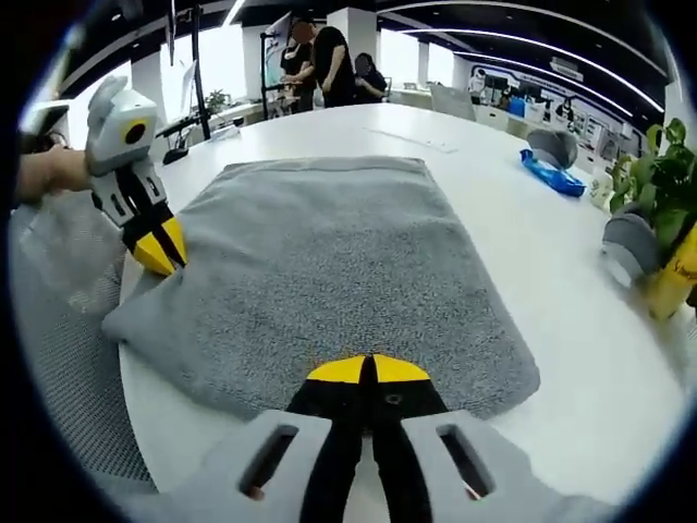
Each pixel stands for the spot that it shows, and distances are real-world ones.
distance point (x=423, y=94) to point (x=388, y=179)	3231 mm
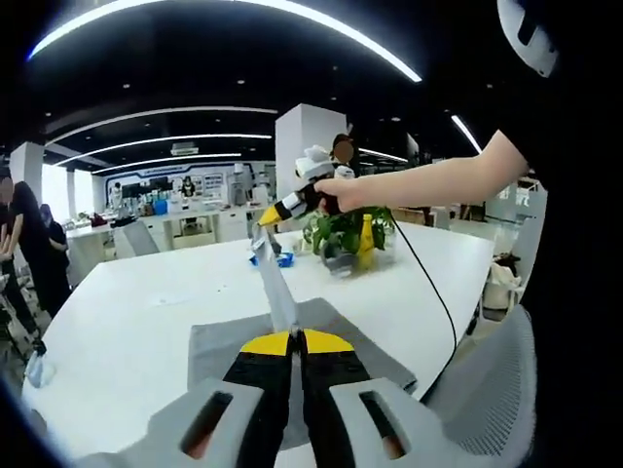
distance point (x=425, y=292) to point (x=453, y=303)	103 mm
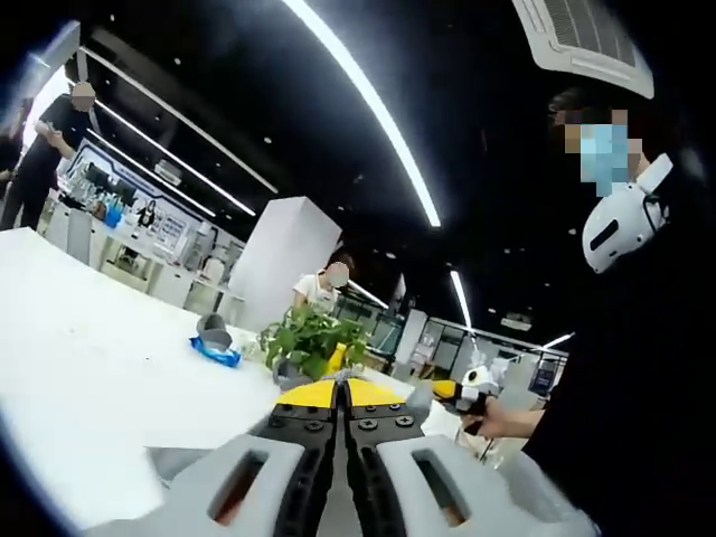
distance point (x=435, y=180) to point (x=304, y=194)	2254 mm
